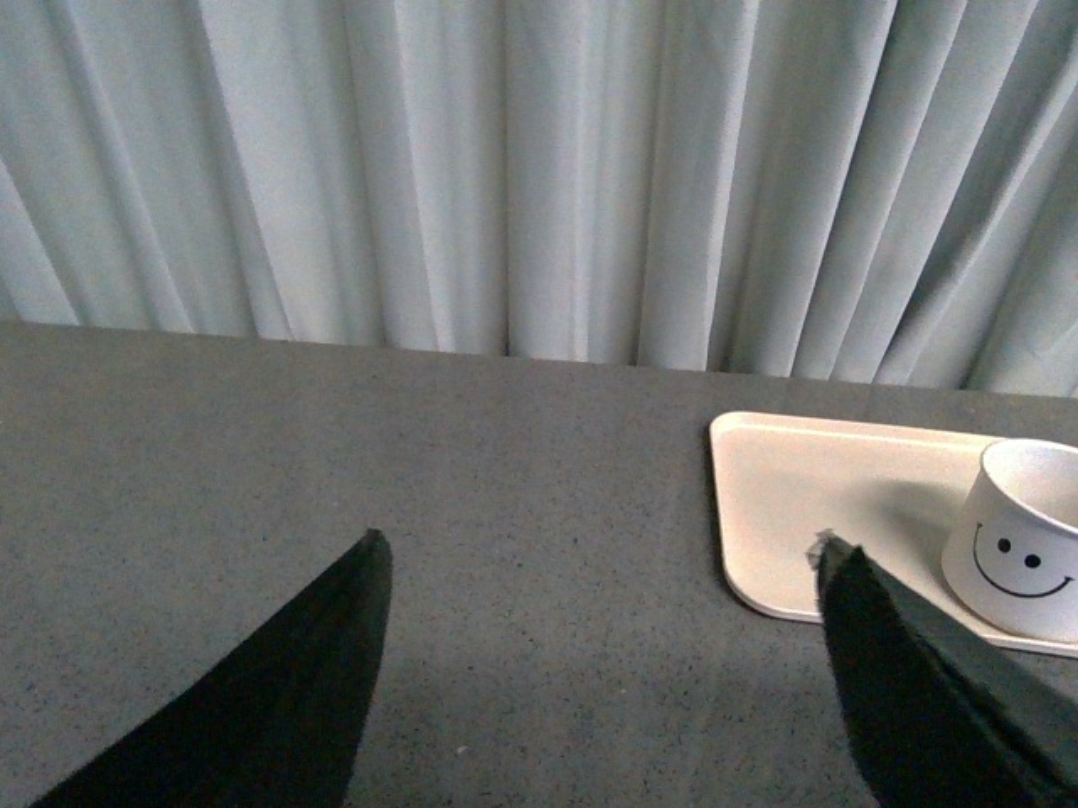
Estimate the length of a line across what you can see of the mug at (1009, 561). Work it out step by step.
Real size ≈ 11.3 cm
Edges: (1009, 440), (1009, 630)
Size in the image = 630 - 440 = 190 px
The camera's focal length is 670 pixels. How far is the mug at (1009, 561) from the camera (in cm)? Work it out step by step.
Distance from the camera = focal length × real size / size in the image = 670 × 11.3 / 190 = 39.8 cm
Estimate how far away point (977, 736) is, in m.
0.067
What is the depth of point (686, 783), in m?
0.315
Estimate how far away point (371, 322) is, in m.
0.727
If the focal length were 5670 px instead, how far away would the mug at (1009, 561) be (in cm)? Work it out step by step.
Distance from the camera = focal length × real size / size in the image = 5670 × 11.3 / 190 = 337.2 cm
